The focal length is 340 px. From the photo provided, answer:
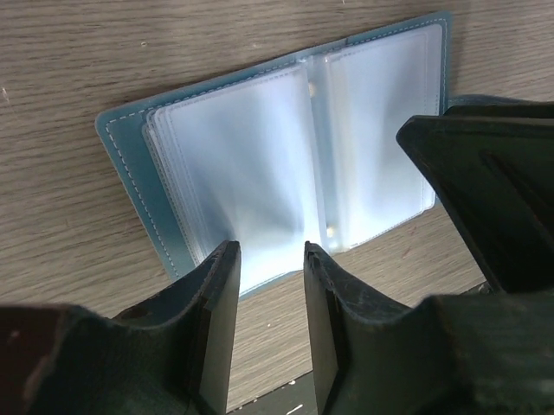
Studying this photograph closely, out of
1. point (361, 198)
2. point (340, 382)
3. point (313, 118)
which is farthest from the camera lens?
point (361, 198)

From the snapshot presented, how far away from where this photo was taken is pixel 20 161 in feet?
0.354

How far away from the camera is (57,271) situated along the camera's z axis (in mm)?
127

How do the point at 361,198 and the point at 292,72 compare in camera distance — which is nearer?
the point at 292,72

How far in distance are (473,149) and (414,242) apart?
0.106 meters

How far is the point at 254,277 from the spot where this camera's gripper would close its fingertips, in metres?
0.024

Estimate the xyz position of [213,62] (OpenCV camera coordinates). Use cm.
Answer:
(-2.3, -5.3, 12.2)

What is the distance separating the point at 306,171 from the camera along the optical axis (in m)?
0.152

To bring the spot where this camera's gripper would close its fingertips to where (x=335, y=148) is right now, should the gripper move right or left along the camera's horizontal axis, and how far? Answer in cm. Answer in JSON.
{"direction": "right", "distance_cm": 2.9}

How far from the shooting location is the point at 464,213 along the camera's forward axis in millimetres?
134

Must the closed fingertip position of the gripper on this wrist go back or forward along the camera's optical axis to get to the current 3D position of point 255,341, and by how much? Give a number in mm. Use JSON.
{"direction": "forward", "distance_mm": 42}

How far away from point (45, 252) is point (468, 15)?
0.699ft

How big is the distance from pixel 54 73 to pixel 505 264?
0.549 ft

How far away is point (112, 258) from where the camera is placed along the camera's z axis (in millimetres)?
135

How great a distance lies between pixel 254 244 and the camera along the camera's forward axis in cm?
15.5

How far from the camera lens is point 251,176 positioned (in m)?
0.140

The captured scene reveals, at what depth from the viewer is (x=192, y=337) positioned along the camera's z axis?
0.213 ft

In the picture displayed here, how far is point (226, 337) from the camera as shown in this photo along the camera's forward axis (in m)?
0.107

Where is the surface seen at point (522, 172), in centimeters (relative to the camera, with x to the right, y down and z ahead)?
(8.4, -1.3, 11.5)

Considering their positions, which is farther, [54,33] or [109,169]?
[109,169]

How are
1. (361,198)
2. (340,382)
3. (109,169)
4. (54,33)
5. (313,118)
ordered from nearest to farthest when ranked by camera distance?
(340,382) < (54,33) < (109,169) < (313,118) < (361,198)

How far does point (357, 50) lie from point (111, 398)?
0.144 m

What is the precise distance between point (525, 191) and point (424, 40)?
82 millimetres

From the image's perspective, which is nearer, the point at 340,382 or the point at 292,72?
the point at 340,382

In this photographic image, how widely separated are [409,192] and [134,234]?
13.9 cm

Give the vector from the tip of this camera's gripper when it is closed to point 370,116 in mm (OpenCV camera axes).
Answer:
(45, -61, 5)

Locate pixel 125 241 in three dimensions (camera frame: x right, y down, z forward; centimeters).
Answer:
(-6.0, 1.3, 13.4)
